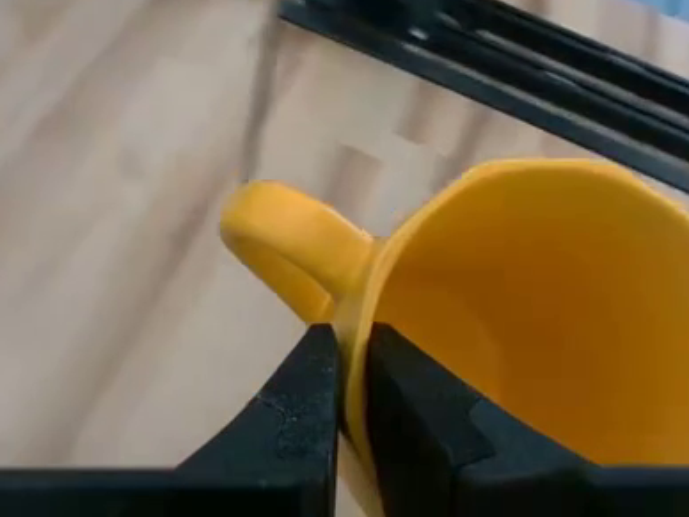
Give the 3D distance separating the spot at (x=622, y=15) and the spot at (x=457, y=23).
20.1 centimeters.
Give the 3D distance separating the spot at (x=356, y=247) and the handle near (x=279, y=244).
1.6 centimeters.
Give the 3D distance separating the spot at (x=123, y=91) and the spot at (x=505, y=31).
33.9 centimeters.
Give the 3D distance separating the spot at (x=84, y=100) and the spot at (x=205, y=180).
11.1 centimeters.
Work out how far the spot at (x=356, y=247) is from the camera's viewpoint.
12.1 centimeters.
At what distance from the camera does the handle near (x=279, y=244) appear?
12.1 centimeters.
